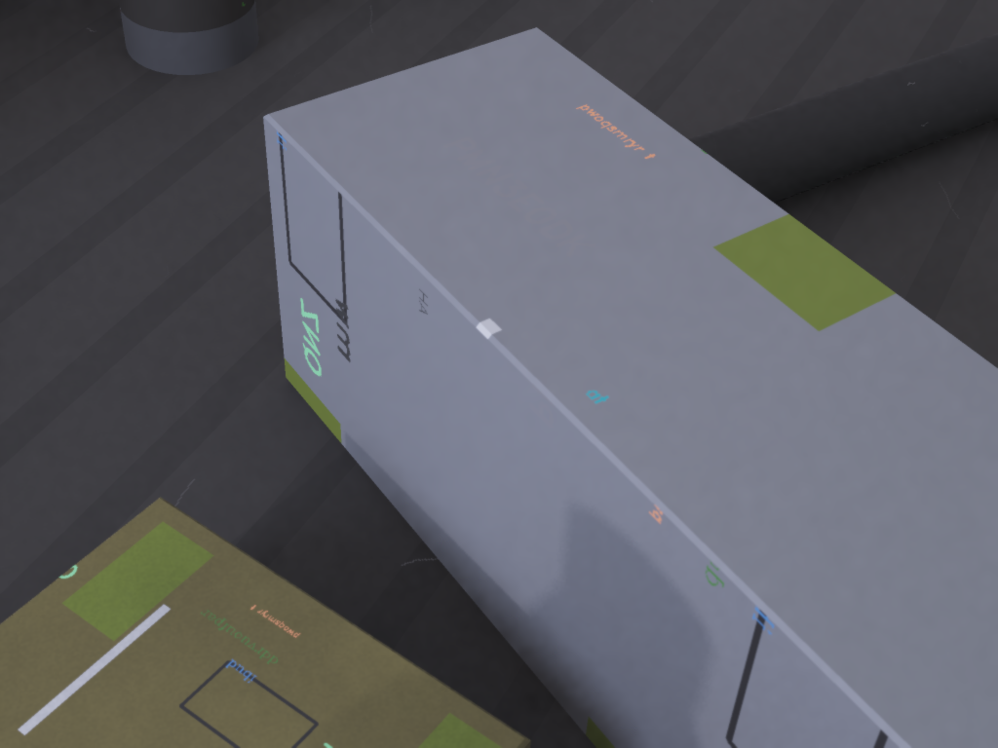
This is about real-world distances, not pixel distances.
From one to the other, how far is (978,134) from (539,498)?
0.251m

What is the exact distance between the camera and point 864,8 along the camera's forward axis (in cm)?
49.5

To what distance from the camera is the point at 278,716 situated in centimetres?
24.5

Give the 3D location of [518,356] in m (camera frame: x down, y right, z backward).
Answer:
(-0.003, 0.003, -0.244)

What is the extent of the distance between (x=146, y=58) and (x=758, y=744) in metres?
0.312

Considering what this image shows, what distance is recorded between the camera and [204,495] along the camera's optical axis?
319 mm

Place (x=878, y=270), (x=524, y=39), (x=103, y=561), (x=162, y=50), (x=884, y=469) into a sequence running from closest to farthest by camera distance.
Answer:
(x=884, y=469)
(x=103, y=561)
(x=524, y=39)
(x=878, y=270)
(x=162, y=50)

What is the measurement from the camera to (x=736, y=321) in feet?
0.829

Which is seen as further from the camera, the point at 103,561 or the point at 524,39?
the point at 524,39

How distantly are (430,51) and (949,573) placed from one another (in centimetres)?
29.8

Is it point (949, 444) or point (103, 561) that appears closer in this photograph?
point (949, 444)

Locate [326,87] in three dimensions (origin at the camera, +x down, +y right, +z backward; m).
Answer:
(-0.090, -0.054, -0.445)

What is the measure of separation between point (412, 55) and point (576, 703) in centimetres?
25.4

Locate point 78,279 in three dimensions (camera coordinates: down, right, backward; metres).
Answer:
(-0.025, -0.110, -0.372)

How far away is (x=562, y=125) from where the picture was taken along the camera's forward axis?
29.7 cm

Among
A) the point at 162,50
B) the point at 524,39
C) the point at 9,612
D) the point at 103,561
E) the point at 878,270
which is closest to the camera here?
the point at 103,561

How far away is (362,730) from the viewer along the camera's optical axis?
243mm

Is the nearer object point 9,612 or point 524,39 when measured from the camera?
point 9,612

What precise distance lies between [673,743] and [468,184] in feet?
0.370

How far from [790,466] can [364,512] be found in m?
0.119

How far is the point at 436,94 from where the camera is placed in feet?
0.995

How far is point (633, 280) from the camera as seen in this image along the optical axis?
0.853 feet

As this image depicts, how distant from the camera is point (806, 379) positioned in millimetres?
243
